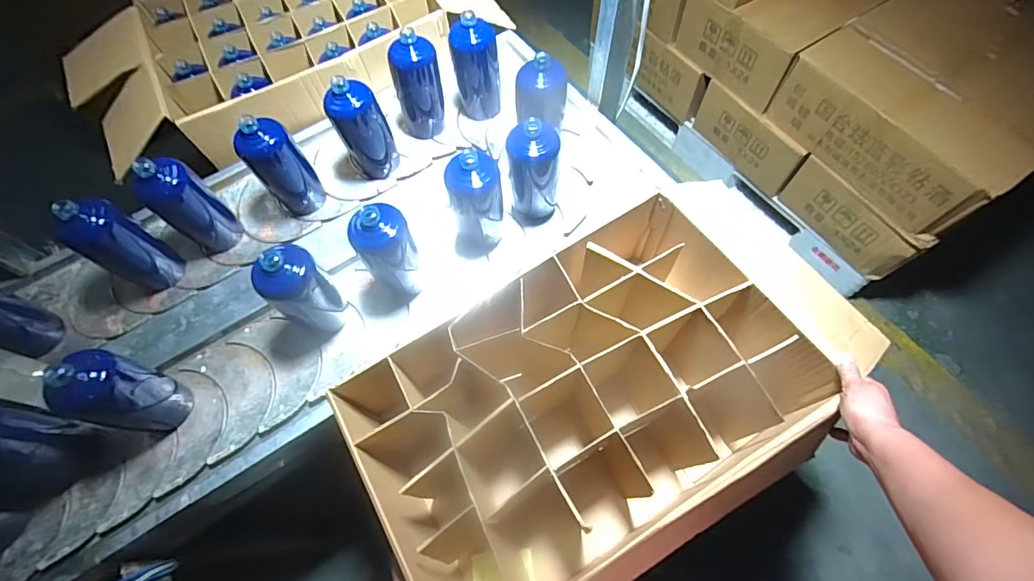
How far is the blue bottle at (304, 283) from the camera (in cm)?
67.8
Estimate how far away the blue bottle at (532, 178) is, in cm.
74.6
